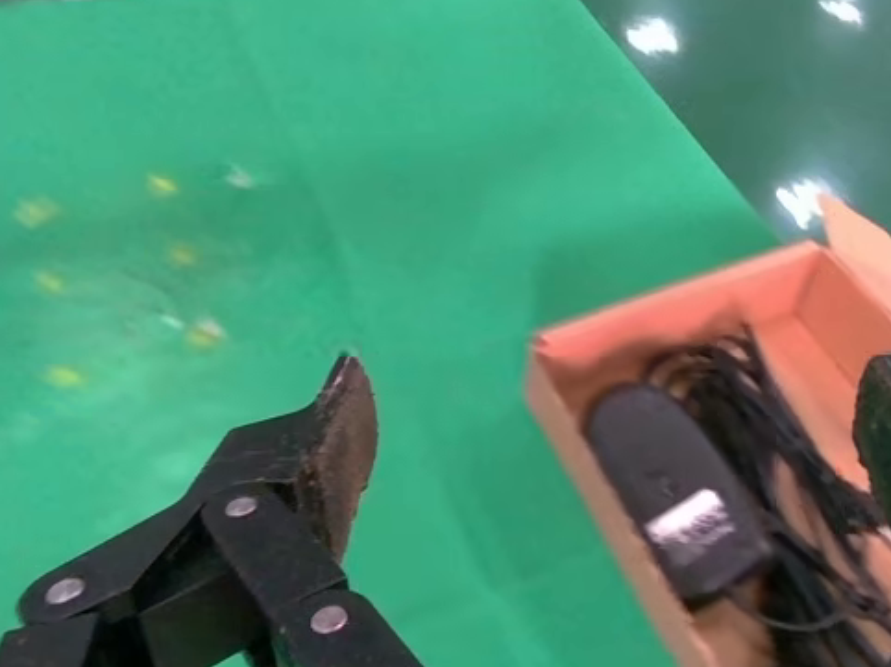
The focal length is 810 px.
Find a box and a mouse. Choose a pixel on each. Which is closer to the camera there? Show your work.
Box: at (880, 318), depth ≈ 41.4 cm
Mouse: at (671, 494), depth ≈ 34.0 cm
Depths: 34.0 < 41.4
Answer: mouse
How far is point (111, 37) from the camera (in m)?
0.565
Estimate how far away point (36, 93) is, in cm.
51.6
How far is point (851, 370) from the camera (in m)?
0.439
